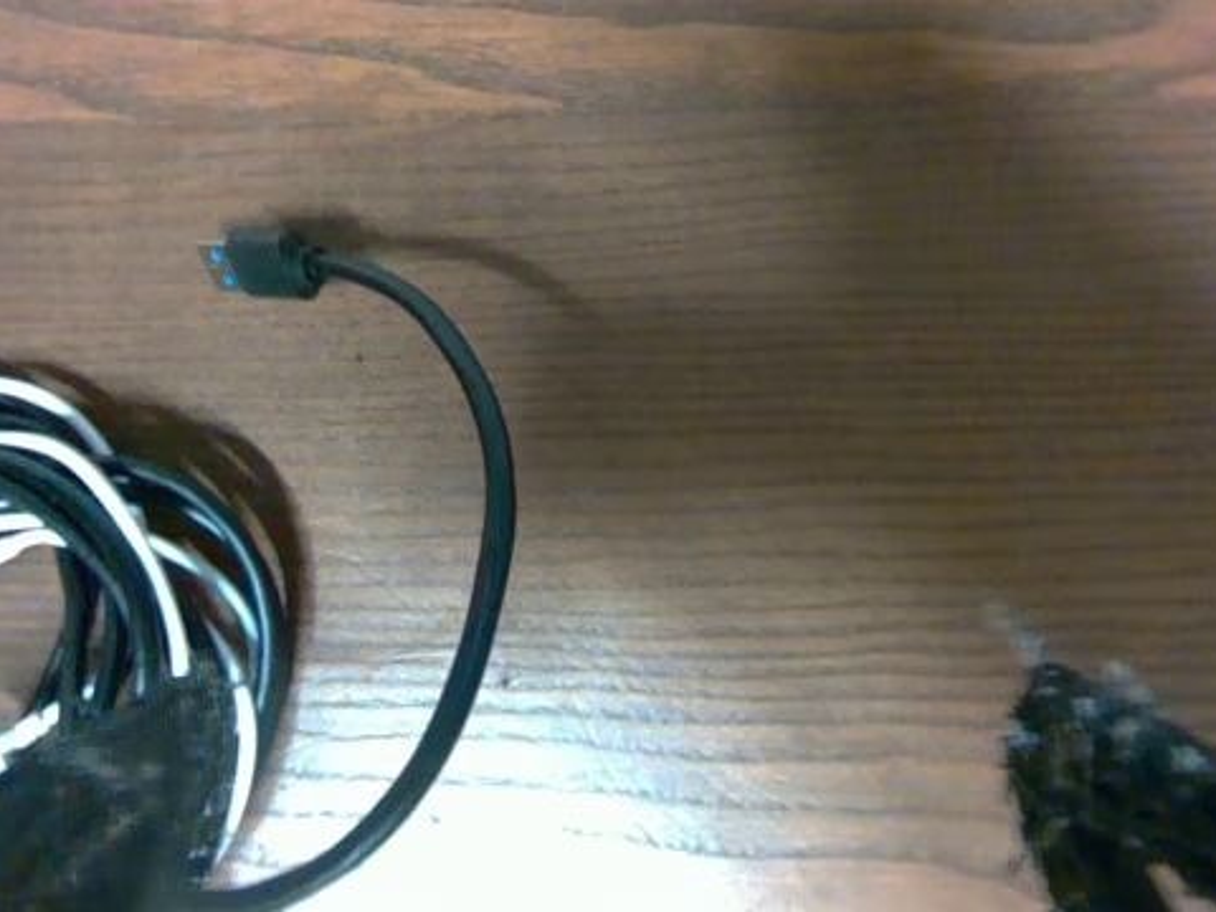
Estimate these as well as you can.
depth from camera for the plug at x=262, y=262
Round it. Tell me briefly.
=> 18 cm or so.
